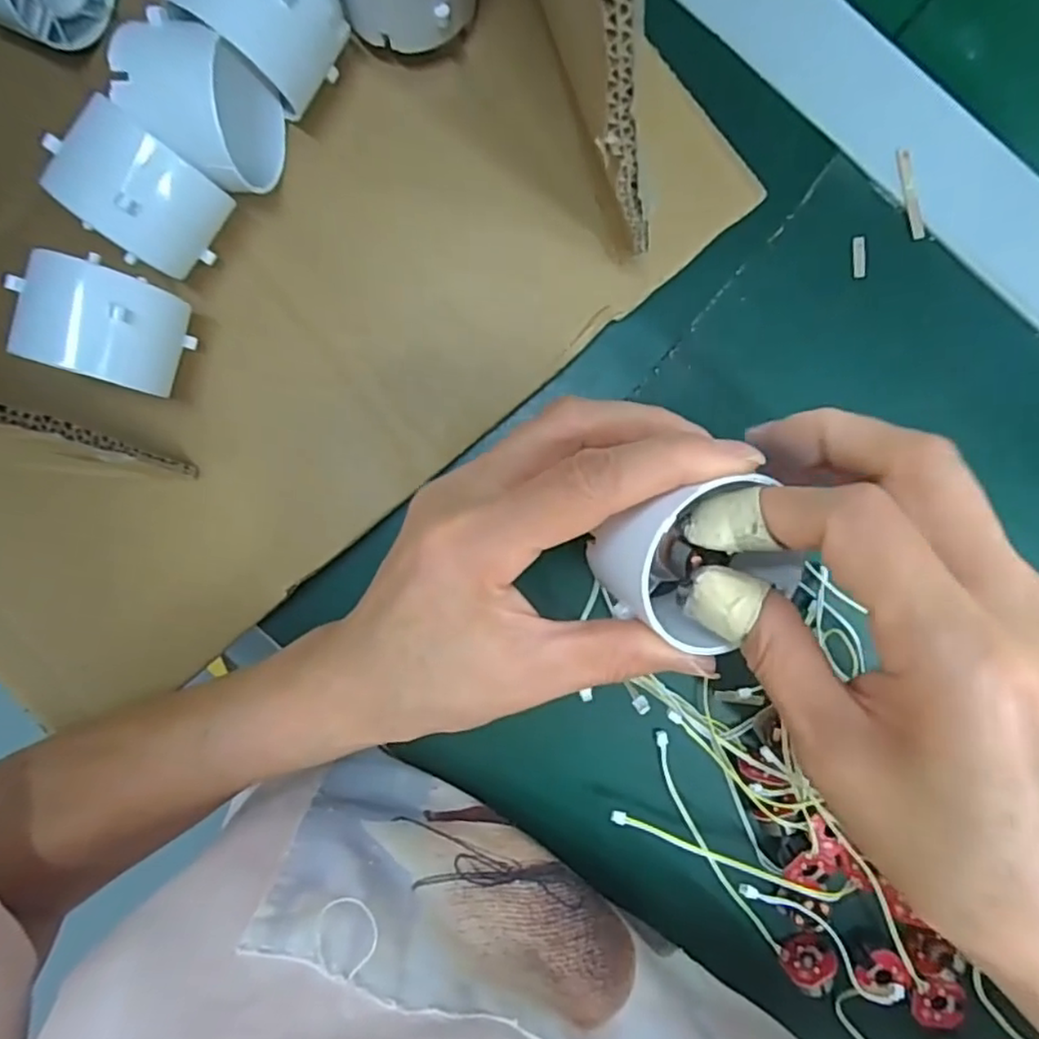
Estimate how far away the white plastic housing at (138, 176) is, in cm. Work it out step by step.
Endpoints: (48, 135), (210, 264)
Physical size ≈ 7.2 cm
Apparent size = √((210 - 48)² + (264 - 135)²) = 207 px
Focal length ≈ 660 px
Distance from the camera = focal length · physical size / apparent size = 660 · 7.2 / 207 = 23.0 cm
